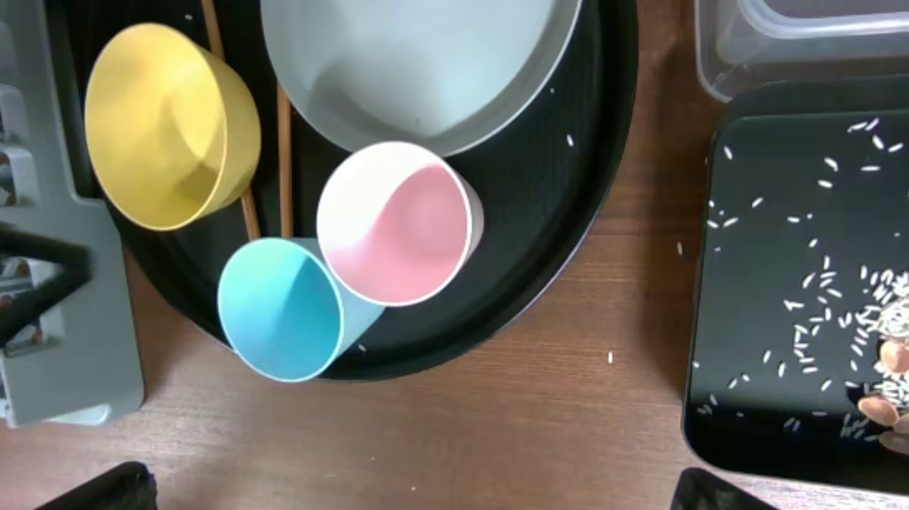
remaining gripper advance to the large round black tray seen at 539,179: 23.8 centimetres.
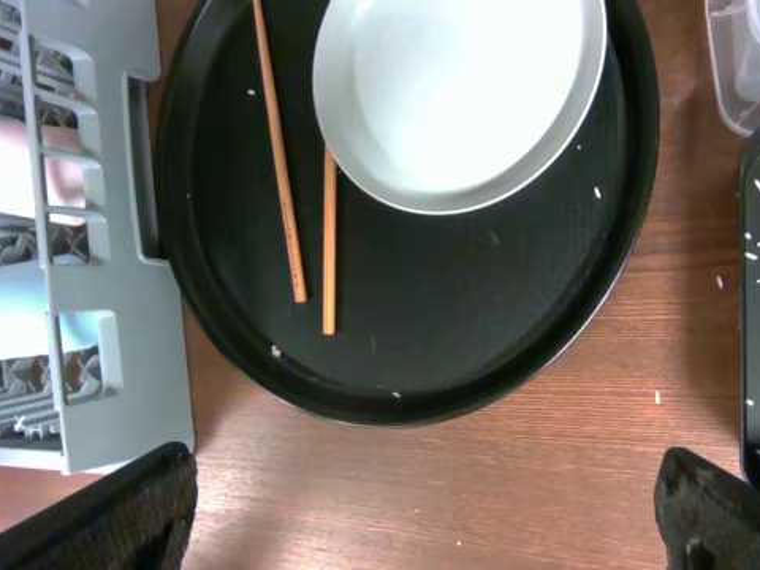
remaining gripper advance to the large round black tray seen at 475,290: 22.5 centimetres.
